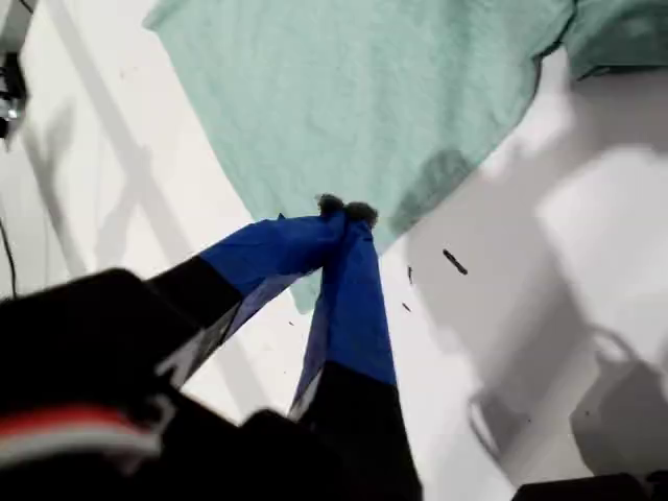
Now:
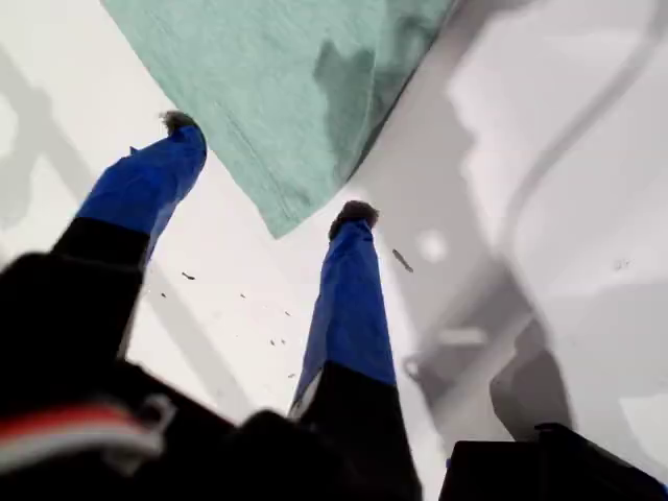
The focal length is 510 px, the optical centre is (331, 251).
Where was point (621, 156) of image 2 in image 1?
out of view
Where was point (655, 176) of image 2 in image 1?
out of view
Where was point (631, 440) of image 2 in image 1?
out of view
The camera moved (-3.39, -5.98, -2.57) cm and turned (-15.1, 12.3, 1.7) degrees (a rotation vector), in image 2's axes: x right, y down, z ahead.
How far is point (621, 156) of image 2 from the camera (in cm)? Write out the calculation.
Match in image 1: out of view, so can't triangulate
Depth by eye ≈ 22.6 cm
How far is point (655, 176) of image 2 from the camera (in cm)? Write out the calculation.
Match in image 1: out of view, so can't triangulate
Depth by eye ≈ 22.3 cm
